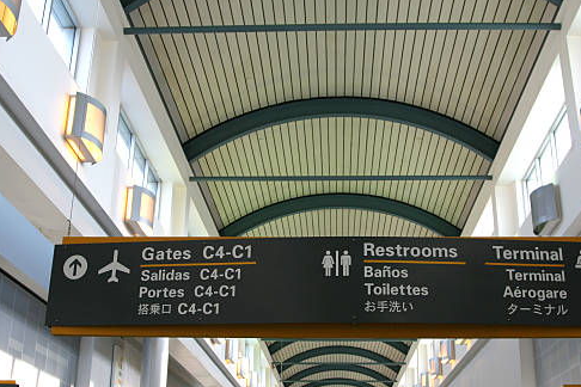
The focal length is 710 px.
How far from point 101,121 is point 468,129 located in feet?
27.2

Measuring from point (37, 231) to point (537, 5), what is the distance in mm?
8304

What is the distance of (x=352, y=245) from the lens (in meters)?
6.15

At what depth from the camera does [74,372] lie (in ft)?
40.0

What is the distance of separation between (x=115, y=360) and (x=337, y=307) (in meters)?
9.05

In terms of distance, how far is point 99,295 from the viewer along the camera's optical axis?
6047mm

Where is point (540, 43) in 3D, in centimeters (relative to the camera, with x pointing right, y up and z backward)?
(406, 243, -1150)

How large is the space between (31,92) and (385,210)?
12106 millimetres

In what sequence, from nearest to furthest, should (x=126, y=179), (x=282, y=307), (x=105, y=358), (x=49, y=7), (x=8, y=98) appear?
(x=282, y=307), (x=8, y=98), (x=49, y=7), (x=126, y=179), (x=105, y=358)

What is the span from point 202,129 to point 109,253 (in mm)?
8941

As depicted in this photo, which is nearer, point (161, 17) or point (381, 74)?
point (161, 17)

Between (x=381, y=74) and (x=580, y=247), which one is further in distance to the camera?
(x=381, y=74)

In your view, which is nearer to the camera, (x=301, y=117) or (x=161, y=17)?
(x=161, y=17)

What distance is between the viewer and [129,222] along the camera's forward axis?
11.0 m

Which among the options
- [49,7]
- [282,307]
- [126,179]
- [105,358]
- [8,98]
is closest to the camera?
[282,307]

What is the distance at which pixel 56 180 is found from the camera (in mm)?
8655

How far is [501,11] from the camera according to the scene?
1159cm

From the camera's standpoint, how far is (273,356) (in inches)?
1291

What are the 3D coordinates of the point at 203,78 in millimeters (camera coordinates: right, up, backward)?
(-1638, 2181, -13547)

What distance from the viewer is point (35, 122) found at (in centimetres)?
769

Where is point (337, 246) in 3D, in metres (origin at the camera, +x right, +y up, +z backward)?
(0.41, -0.46, -6.15)

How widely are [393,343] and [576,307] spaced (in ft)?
83.9

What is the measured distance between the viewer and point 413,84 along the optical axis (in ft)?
46.3
